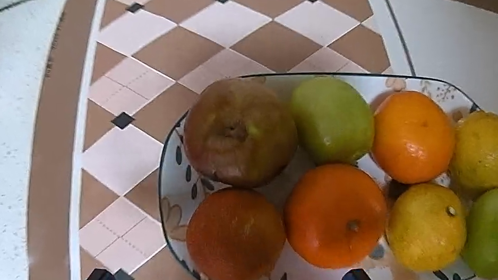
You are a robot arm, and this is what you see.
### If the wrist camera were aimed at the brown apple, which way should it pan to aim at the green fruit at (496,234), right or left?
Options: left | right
right

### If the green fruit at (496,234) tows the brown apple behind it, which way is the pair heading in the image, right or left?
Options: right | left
right

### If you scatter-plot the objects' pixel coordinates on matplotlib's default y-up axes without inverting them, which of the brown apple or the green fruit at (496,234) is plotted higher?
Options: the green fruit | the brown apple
the green fruit

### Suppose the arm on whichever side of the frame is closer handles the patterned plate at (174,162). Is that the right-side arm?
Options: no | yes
no

